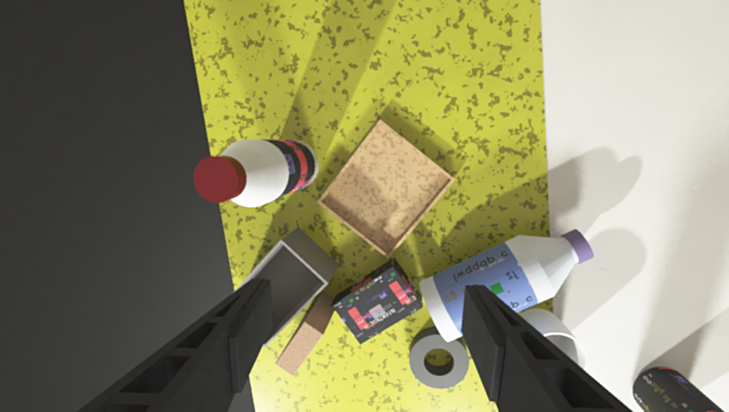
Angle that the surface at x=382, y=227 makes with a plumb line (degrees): 90°
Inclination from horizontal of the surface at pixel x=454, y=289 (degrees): 42°
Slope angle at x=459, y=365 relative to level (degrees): 0°
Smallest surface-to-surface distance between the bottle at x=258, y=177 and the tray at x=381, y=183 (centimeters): 1.8 cm
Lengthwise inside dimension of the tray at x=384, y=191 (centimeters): 10.1 cm
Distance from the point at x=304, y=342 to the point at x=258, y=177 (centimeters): 17.4 cm
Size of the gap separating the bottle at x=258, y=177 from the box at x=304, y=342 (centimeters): 11.7 cm
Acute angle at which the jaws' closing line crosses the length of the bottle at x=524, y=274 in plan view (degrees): 30°
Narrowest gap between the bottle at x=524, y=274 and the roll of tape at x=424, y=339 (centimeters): 0.7 cm
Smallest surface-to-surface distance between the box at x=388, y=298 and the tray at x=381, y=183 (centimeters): 0.5 cm
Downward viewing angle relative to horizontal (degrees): 78°
